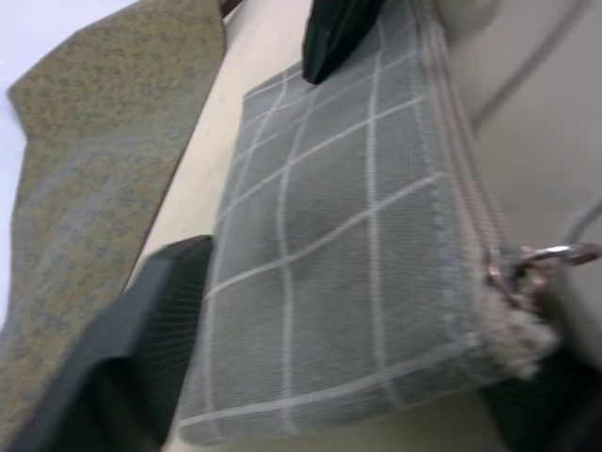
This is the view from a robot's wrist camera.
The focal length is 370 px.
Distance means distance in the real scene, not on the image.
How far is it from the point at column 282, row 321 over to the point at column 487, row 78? Roughly 116 millimeters.
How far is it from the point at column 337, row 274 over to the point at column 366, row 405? Roughly 29 millimeters.
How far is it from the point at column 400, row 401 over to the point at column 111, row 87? Roughly 471 millimeters.
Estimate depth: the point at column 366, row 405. Roughly 71 millimeters.
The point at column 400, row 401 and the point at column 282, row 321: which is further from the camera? The point at column 282, row 321.
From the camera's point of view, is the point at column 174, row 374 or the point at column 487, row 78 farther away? The point at column 487, row 78.
